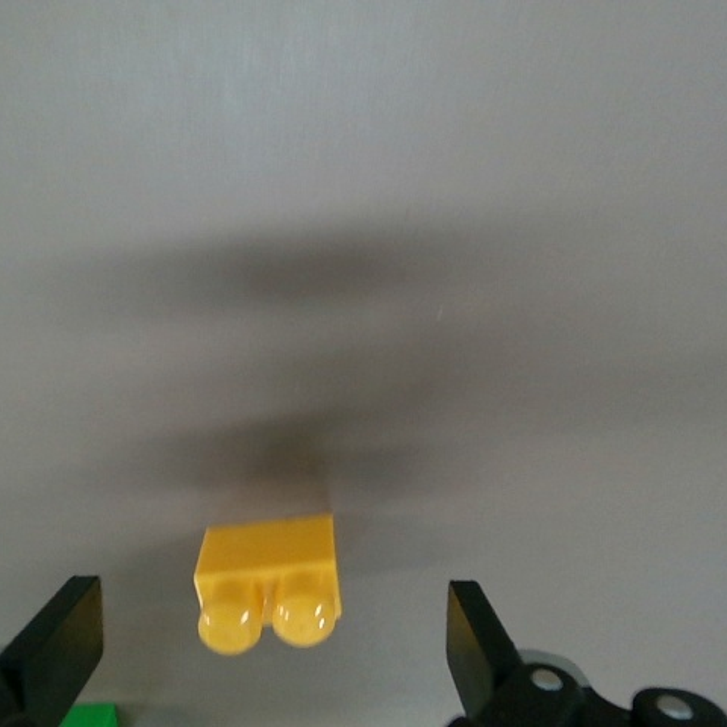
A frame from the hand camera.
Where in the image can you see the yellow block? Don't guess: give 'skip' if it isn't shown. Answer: [270, 586]
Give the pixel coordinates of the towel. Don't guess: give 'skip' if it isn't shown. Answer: skip
